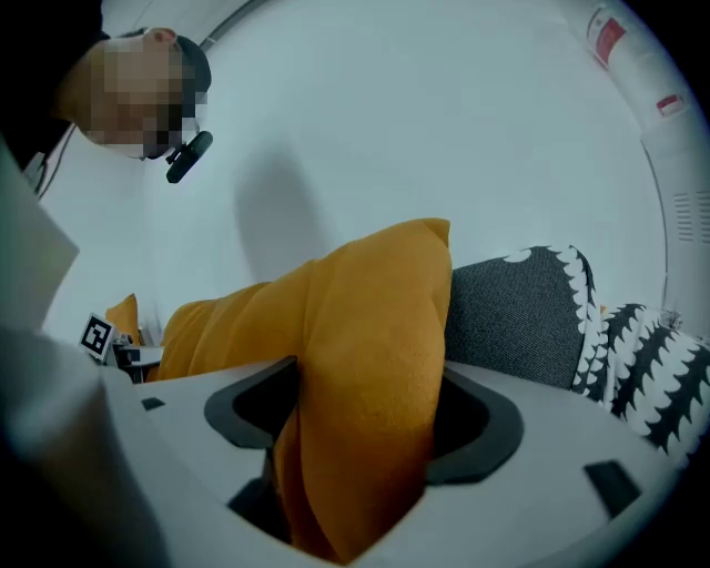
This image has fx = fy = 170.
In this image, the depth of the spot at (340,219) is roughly 242 millimetres.
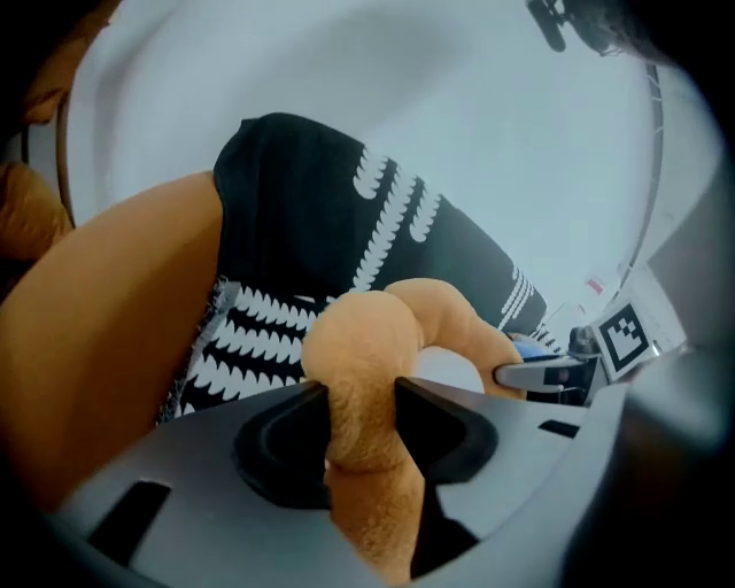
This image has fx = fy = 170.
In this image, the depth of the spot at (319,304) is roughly 313 millimetres.
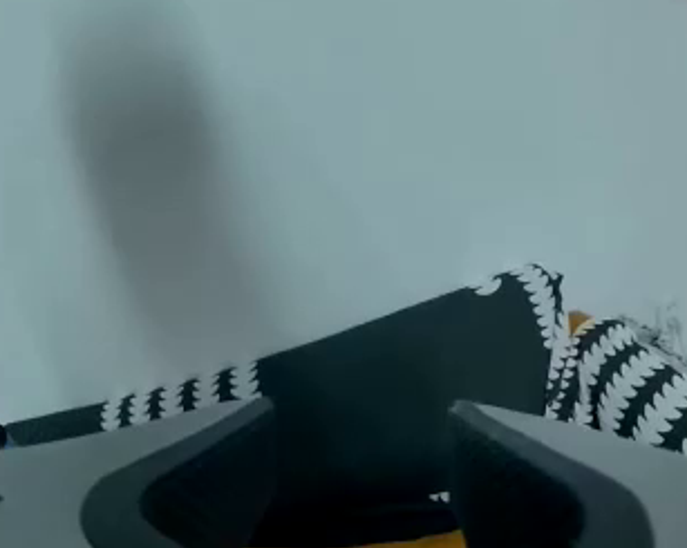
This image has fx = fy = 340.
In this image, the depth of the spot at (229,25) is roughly 369 millimetres.
